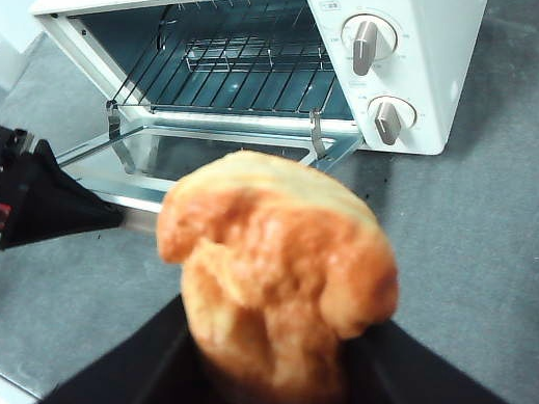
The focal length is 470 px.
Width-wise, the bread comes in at 3.9 cm.
